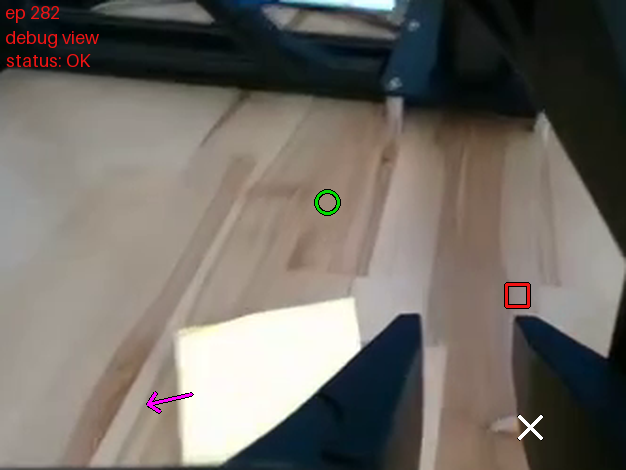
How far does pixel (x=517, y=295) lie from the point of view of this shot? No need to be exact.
Around 12 inches.
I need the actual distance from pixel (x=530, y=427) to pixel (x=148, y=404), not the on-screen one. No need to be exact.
Around 8 inches, point to point.
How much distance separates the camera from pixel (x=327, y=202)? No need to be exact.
That's 14 inches.
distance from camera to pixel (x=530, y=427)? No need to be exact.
4 inches from the camera.
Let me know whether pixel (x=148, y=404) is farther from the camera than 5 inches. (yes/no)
Yes
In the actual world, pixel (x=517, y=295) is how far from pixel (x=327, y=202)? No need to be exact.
I'd say 5 inches.
